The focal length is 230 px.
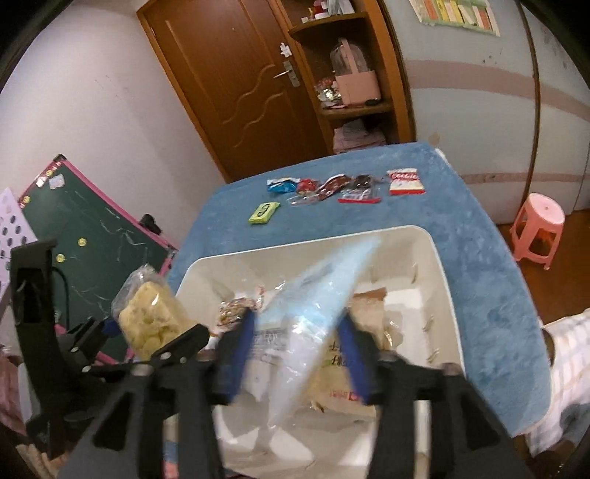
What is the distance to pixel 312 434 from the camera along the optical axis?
7.06 inches

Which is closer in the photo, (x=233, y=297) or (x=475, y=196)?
(x=233, y=297)

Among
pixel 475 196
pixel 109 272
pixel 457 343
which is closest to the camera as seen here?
pixel 457 343

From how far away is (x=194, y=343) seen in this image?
13.5 cm

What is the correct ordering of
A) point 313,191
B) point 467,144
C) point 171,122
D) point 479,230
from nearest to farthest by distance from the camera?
point 479,230 → point 313,191 → point 467,144 → point 171,122

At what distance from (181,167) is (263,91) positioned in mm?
717

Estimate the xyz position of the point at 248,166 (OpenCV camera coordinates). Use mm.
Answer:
(-357, -668, 1610)

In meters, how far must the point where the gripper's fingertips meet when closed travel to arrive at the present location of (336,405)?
0.104

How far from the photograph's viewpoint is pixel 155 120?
100.2 centimetres

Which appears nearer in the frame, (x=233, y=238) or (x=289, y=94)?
(x=233, y=238)

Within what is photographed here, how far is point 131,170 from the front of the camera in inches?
34.77

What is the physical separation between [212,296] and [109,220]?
0.632 metres

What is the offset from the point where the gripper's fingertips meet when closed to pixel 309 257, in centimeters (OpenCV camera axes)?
(1.6, -3.2, 13.0)

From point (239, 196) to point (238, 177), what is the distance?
4.069 ft

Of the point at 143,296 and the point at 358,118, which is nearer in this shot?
the point at 143,296

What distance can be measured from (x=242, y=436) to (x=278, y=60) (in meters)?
1.591

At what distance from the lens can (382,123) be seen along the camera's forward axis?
924 millimetres

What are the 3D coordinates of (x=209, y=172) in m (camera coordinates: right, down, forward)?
(-0.639, -0.601, 1.521)

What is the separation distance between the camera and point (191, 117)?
4.233 feet

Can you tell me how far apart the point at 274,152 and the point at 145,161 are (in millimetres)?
893

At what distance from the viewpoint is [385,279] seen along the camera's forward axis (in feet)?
0.868

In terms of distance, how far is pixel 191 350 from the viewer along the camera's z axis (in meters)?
0.130

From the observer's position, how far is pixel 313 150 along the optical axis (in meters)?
1.463

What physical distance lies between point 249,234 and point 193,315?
0.214 m

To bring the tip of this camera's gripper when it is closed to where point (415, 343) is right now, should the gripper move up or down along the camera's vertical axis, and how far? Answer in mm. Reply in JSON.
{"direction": "down", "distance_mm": 63}

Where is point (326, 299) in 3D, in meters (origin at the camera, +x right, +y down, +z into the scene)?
(0.016, 0.023, 0.113)

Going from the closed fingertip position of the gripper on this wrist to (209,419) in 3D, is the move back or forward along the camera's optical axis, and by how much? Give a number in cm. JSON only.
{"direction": "back", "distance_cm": 8.1}
